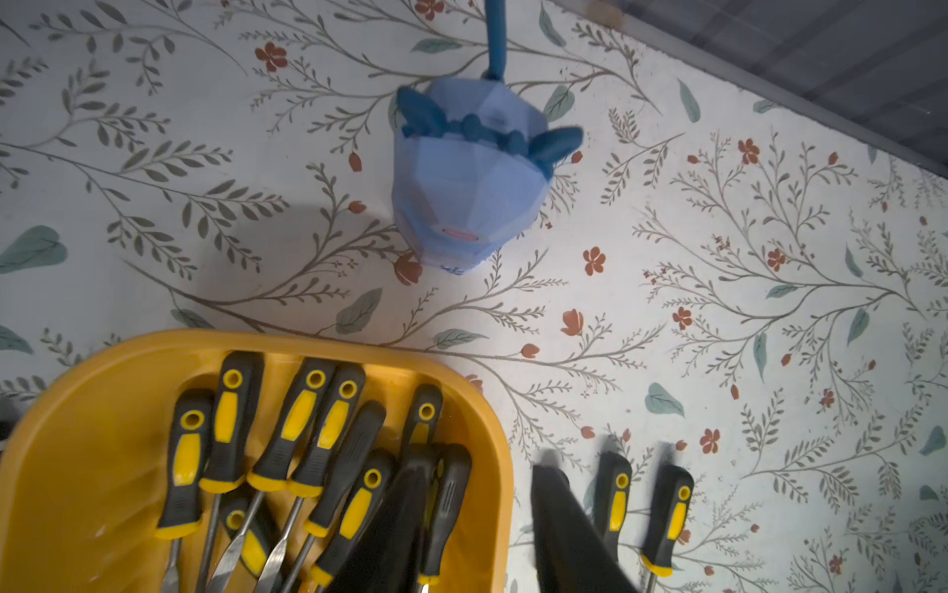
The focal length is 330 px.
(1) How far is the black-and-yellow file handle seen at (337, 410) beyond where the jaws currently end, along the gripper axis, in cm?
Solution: 6.1
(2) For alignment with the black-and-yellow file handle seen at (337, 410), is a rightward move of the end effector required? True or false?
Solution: false
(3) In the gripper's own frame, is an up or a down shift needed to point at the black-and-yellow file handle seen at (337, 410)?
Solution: down
